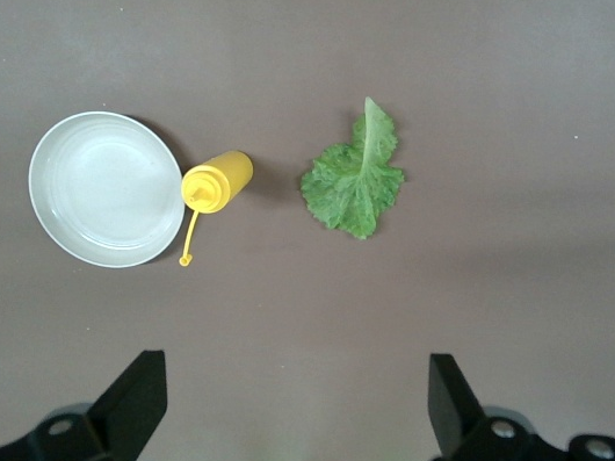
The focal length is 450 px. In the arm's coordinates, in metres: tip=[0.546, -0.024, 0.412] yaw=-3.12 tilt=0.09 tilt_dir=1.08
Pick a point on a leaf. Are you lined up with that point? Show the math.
Leaf: at (349, 186)
Spot straight below the gripper: (332, 187)
Error right in the picture ≈ 0.021 m
Error up in the picture ≈ 0.002 m
Picture right, in the arm's axes = (cos(yaw), sin(yaw)) = (cos(-3.12), sin(-3.12)) = (-1.000, -0.022)
Picture up, in the arm's axes = (-sin(yaw), cos(yaw)) = (0.022, -1.000)
Move = error right * picture right + error up * picture up = 0.021 * (-1.000, -0.022) + 0.002 * (0.022, -1.000) = (-0.021, -0.002) m
New position = tip + move = (0.546, -0.024) + (-0.021, -0.002) = (0.525, -0.026) m
Length of the move = sqrt((-0.021)^2 + (-0.002)^2) = 0.021 m
Lined up (within 0.02 m)? 0.021 >= 0.02, so no
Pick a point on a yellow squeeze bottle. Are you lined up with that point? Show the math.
Yellow squeeze bottle: at (214, 181)
Spot straight below the gripper: (332, 187)
Error right in the picture ≈ -0.106 m
Error up in the picture ≈ 0.028 m
Picture right, in the arm's axes = (cos(yaw), sin(yaw)) = (cos(-3.12), sin(-3.12)) = (-1.000, -0.022)
Picture up, in the arm's axes = (-sin(yaw), cos(yaw)) = (0.022, -1.000)
Move = error right * picture right + error up * picture up = -0.106 * (-1.000, -0.022) + 0.028 * (0.022, -1.000) = (0.107, -0.026) m
New position = tip + move = (0.546, -0.024) + (0.107, -0.026) = (0.653, -0.050) m
Length of the move = sqrt(0.107^2 + (-0.026)^2) = 0.110 m
Lined up (within 0.02 m)? 0.110 >= 0.02, so no
